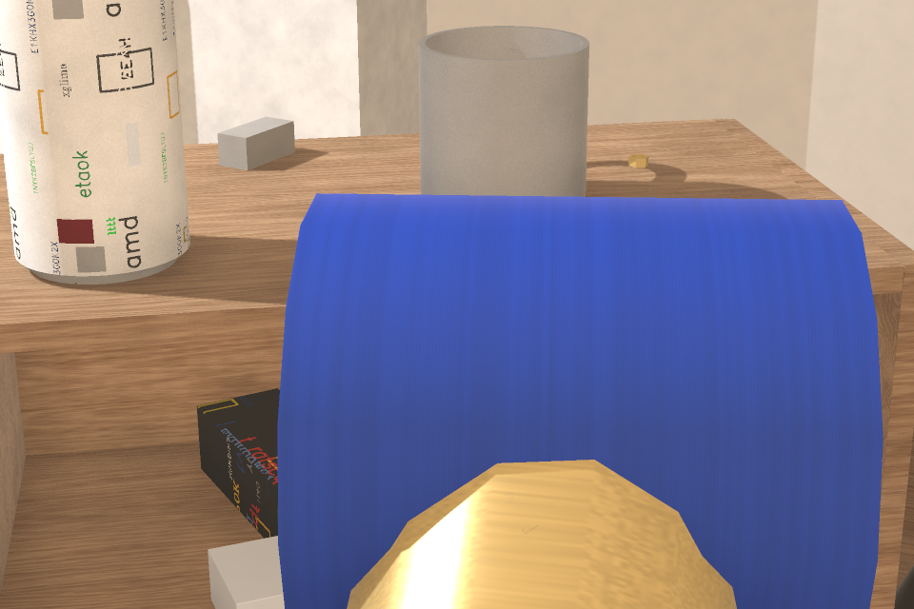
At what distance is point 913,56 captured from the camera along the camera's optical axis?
3732 mm

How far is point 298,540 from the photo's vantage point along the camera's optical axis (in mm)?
294

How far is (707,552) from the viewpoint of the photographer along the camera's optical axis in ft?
0.949

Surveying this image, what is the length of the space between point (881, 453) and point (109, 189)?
449 millimetres

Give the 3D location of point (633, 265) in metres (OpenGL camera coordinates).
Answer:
(0.034, 0.007, -0.303)

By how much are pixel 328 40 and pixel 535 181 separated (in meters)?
1.786

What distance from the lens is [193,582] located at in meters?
0.810

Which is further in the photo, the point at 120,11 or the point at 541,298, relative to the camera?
the point at 120,11

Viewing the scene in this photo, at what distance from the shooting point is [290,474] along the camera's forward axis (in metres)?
0.292

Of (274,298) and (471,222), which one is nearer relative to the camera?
(471,222)

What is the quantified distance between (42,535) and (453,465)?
61.7 cm

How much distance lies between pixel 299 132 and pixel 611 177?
1771mm

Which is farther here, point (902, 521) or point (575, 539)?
point (902, 521)

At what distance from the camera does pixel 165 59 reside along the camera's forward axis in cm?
67.1

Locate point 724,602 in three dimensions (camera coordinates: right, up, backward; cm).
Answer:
(4.9, -5.4, -28.9)

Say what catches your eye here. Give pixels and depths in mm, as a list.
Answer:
- mug (504,111): 737 mm
- block (256,143): 854 mm

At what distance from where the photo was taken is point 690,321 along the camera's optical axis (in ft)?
0.962

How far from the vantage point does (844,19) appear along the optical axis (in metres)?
3.710
